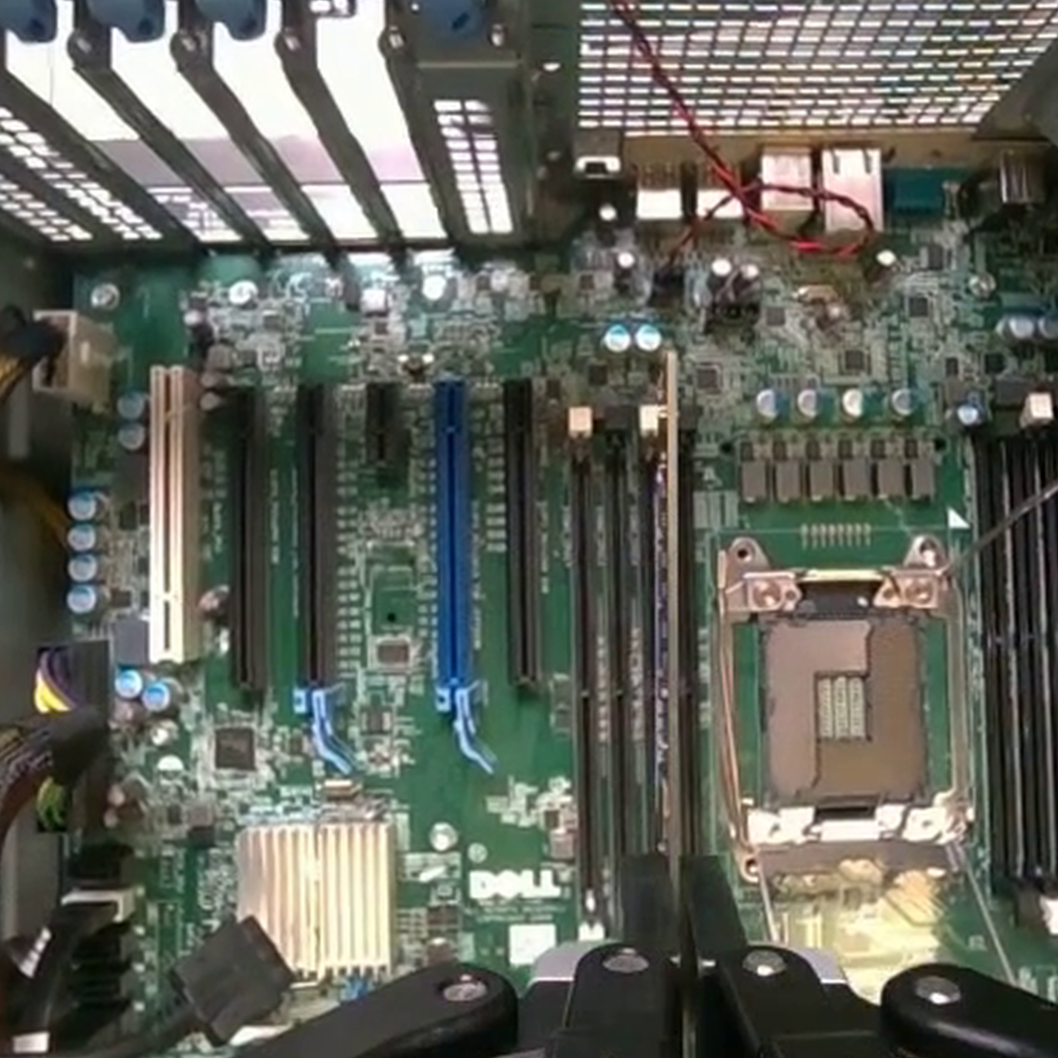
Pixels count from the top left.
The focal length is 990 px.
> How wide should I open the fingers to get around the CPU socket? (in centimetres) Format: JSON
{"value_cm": 7.6}
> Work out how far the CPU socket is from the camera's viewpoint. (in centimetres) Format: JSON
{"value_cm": 29.9}
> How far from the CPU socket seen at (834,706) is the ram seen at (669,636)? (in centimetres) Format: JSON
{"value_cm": 5.6}
